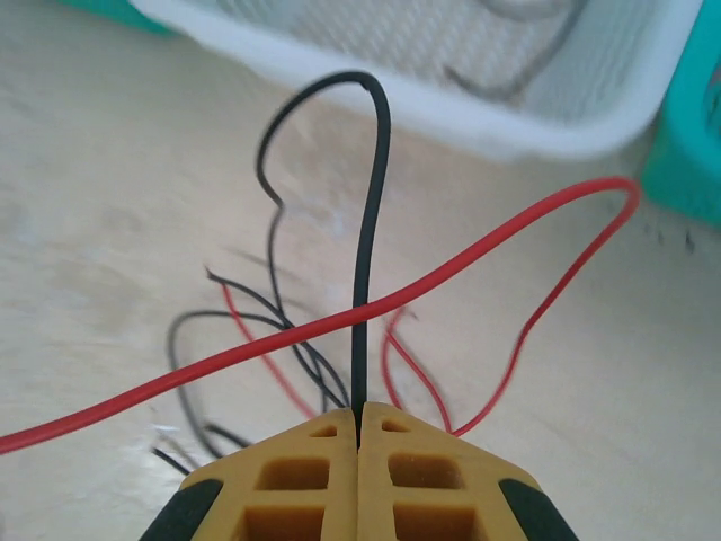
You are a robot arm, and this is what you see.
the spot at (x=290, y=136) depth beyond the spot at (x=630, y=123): 13 centimetres
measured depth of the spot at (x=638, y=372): 26 centimetres
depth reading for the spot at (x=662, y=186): 24 centimetres
